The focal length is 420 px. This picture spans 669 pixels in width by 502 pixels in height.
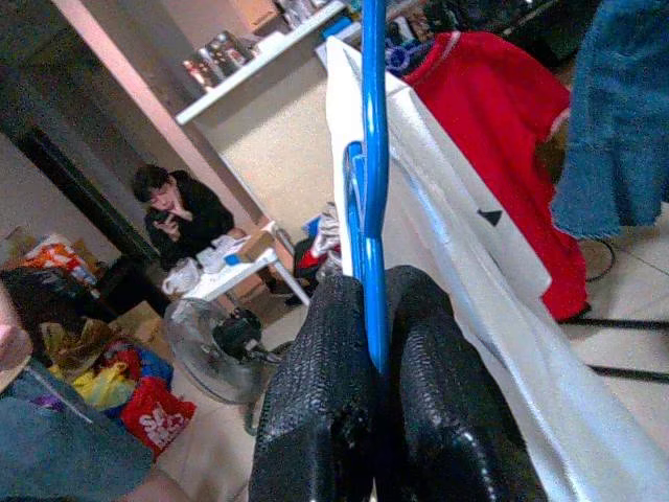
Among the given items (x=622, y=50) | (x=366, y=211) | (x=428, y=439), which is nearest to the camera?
(x=428, y=439)

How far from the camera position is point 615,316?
979 mm

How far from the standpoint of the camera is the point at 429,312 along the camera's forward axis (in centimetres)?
7.5

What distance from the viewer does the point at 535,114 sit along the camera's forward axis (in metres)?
0.857

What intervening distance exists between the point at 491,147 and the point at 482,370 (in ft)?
2.915

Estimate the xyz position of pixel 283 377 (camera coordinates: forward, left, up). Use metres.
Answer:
(0.065, 0.008, -0.020)

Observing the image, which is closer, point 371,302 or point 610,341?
point 371,302

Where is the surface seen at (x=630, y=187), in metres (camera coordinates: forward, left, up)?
(0.591, -0.419, 0.082)

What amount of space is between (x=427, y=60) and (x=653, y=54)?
15.44 inches

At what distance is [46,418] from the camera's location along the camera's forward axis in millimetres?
856

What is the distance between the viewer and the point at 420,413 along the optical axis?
0.059m

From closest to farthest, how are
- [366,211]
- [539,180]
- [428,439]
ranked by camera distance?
[428,439], [366,211], [539,180]

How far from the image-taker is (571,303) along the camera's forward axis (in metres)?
0.974

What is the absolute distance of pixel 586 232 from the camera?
0.596 meters

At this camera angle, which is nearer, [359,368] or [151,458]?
[359,368]

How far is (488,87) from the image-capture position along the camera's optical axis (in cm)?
83.4

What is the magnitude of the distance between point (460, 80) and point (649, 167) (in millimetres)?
382

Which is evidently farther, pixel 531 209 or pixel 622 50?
pixel 531 209

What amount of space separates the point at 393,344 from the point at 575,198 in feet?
2.045

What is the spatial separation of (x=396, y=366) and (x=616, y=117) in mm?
621

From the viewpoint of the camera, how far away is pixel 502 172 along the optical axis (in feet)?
2.885

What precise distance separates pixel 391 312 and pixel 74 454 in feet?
3.516

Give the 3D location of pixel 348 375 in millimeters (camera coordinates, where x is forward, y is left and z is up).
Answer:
(62, -2, -19)
